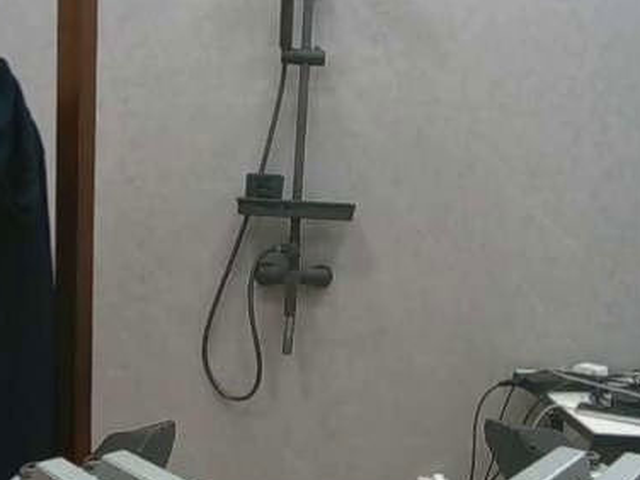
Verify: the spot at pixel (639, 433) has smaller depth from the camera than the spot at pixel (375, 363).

yes

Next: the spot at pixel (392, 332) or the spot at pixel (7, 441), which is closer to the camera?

the spot at pixel (7, 441)

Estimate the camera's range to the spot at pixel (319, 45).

170 cm

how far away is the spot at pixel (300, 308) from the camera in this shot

172 cm

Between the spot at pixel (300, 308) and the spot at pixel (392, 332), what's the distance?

24 cm

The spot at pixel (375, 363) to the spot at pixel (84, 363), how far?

96 cm

